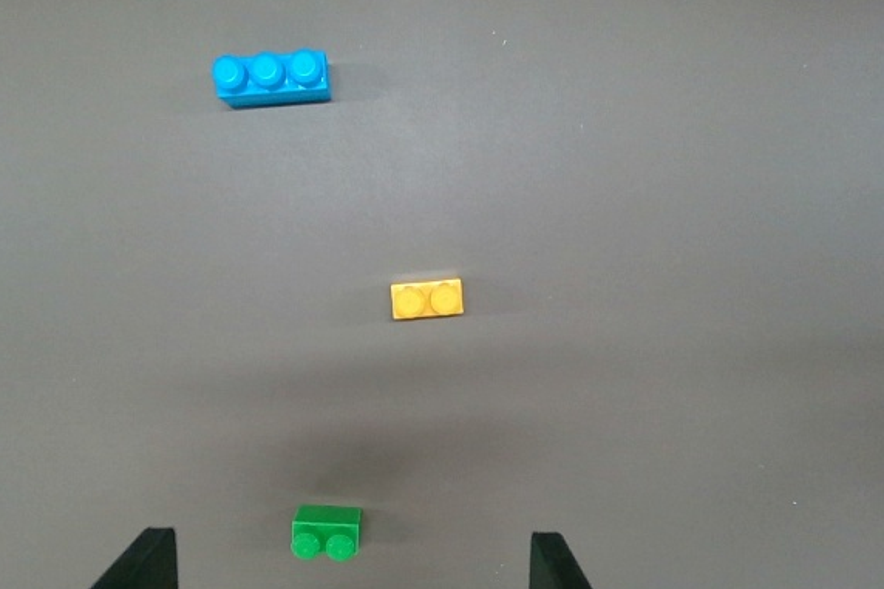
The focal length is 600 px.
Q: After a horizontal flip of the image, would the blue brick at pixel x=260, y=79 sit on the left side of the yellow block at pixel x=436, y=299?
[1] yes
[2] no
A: 2
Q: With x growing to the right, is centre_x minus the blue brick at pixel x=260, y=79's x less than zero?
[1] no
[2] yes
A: 1
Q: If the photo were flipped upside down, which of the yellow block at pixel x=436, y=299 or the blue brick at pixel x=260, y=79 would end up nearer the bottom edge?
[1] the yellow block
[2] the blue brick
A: 2
